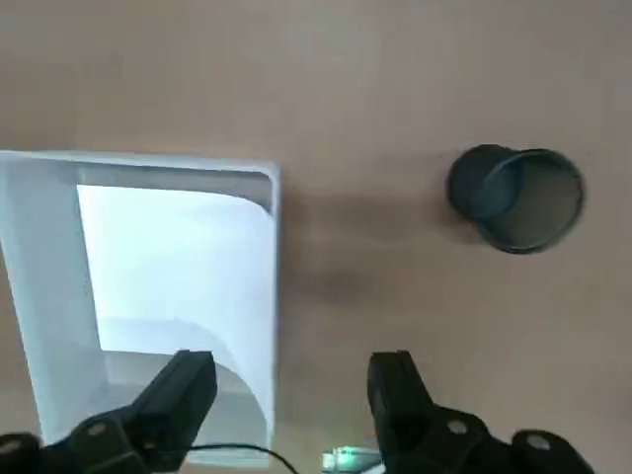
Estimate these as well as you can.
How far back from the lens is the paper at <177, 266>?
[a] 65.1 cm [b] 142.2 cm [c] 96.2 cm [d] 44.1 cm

[d] 44.1 cm

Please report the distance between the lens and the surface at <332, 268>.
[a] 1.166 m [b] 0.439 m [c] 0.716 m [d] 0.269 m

[b] 0.439 m

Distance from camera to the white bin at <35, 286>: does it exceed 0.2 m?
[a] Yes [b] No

[a] Yes

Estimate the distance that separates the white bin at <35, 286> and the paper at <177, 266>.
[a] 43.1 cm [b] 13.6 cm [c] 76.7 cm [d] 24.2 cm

[b] 13.6 cm

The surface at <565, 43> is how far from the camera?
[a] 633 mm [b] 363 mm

[b] 363 mm

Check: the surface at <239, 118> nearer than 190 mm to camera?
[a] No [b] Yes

[a] No

